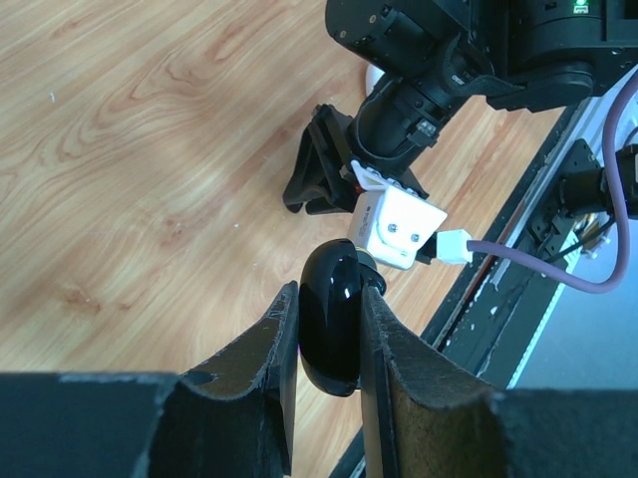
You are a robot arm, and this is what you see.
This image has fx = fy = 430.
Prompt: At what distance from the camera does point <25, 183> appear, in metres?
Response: The depth is 0.331 m.

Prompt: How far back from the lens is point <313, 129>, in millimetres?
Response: Roughly 351 mm.

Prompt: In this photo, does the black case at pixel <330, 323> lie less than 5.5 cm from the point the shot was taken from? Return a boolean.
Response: false

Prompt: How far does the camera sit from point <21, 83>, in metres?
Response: 0.335 m from the camera.

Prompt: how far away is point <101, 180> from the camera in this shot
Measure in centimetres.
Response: The depth is 35.5 cm.

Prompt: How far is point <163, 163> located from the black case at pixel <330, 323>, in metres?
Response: Looks like 0.295 m.

